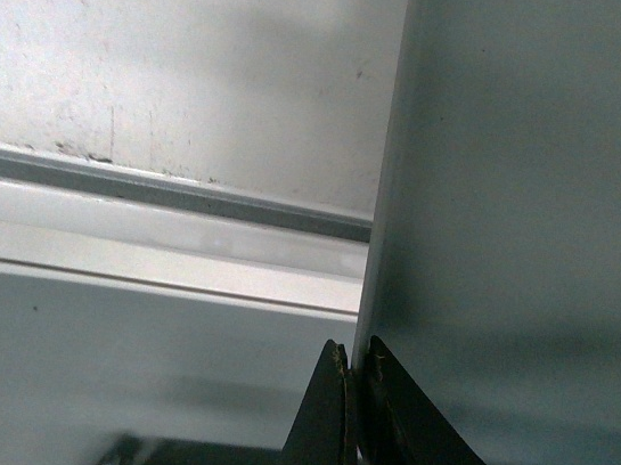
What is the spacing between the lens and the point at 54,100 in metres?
0.145

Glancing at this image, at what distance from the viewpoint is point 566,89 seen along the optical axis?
0.401 ft

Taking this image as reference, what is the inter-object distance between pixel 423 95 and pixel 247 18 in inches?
2.68

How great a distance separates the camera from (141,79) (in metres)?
0.149

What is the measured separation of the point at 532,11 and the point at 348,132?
0.064 metres

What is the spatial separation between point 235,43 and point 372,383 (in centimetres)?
11.7

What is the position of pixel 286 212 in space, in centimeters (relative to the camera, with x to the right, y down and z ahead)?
(-0.8, -0.7, 15.3)

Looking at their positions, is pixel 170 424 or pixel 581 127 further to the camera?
pixel 170 424

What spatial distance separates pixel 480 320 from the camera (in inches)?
4.33

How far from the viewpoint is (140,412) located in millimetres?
818

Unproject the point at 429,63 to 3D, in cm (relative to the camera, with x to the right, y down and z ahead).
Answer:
(3.1, -4.4, 12.1)

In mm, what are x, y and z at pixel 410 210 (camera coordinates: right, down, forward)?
(24, -5, 109)

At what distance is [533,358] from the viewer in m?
0.113

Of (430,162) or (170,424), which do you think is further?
(170,424)

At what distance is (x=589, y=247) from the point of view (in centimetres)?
11.9

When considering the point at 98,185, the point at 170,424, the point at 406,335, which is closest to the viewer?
the point at 406,335

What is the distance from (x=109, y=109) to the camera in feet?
0.487

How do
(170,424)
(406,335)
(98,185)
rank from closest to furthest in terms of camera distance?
(406,335) < (98,185) < (170,424)

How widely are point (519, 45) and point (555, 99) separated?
17 mm

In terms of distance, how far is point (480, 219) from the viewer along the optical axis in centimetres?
11.4

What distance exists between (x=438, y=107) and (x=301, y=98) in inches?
2.15

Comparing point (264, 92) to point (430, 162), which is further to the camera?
point (264, 92)

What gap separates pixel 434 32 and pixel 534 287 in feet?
0.235
